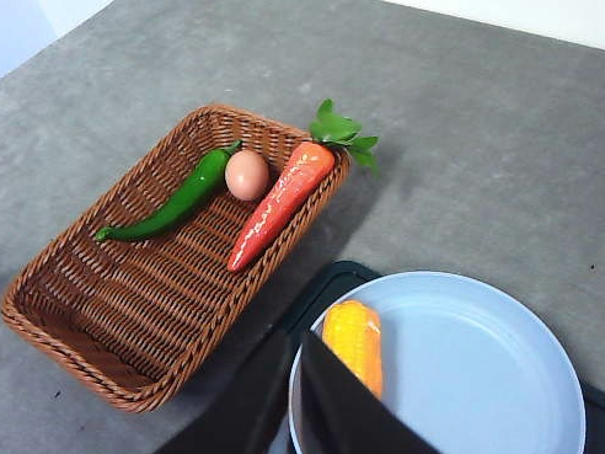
[INFO] camera distance the spot at pixel 219,158 minus the spot at pixel 116,453: 12 cm.
[INFO] camera distance the spot at pixel 370,257 minus the spot at pixel 113,396: 11 cm.
[INFO] camera distance the spot at pixel 553,390 minus the spot at pixel 208,446: 31 cm.
[INFO] the spot at pixel 525,57 distance from viewpoint: 63 cm.
[INFO] the spot at pixel 219,158 to the spot at pixel 553,390 straight line: 35 cm.
